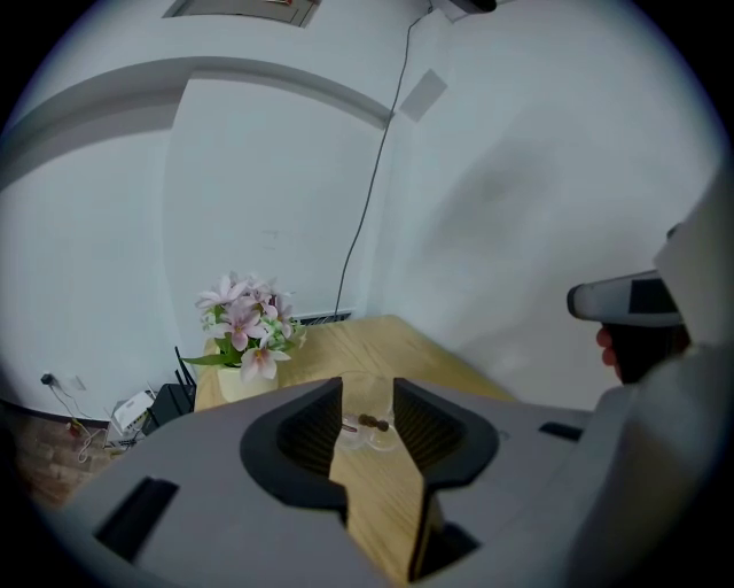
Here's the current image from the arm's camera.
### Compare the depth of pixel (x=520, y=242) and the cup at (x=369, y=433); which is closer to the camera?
The cup at (x=369, y=433).

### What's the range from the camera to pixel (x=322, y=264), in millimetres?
584 millimetres.

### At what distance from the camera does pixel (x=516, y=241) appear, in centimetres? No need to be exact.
34 centimetres.

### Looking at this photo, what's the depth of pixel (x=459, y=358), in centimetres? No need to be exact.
48 centimetres.

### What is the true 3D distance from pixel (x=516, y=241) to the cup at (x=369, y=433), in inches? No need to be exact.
20 inches.

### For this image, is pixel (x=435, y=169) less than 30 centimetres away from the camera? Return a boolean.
False

